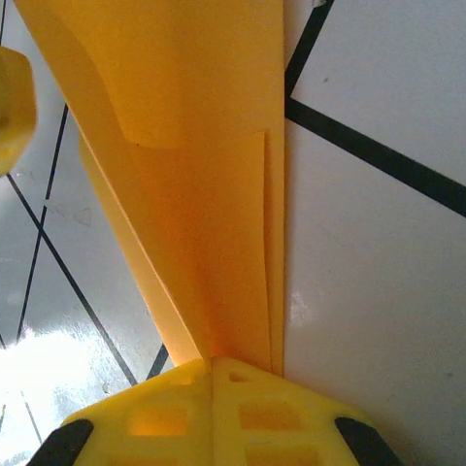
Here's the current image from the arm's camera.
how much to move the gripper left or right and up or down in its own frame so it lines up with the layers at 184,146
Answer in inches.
0.3 in to the left, 1.9 in up
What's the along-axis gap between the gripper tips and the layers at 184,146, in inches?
1.2 in
